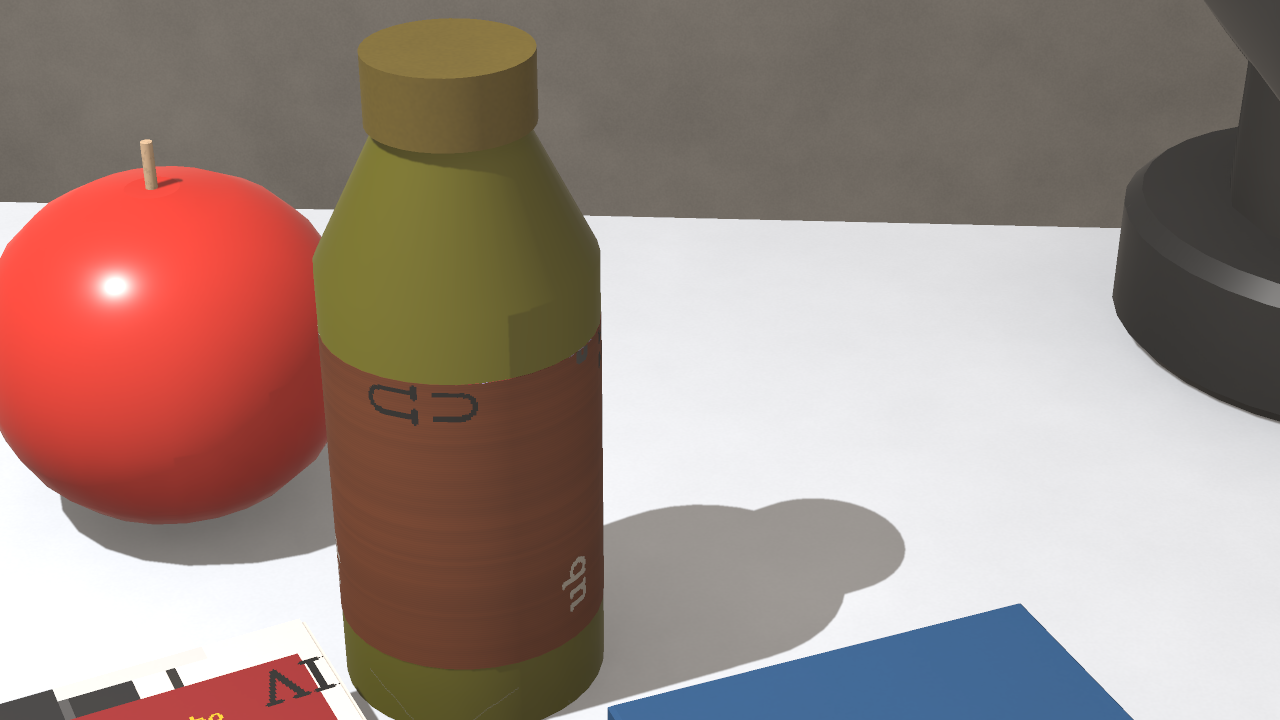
> How far apart, point to point, are the bottle at 462,388 and pixel 175,354?
a: 3.3 inches b: 1.7 inches
a
> Which is nearest the camera out of pixel 175,354 and the bottle at 462,388?
a: pixel 175,354 b: the bottle at 462,388
b
> Pixel 845,404 from pixel 782,197, distance?
a: 9.1 inches b: 13.7 inches c: 6.1 inches
a
> Guess how far pixel 581,442 is from the lens.
a: 8.9 inches b: 22.0 inches c: 14.0 inches
c
> Find the depth of pixel 782,197.
a: 27.6 inches b: 5.5 inches c: 9.4 inches d: 16.1 inches
a
> quick q: pixel 1227,112 farther from cam than pixel 845,404?
a: No b: Yes
b
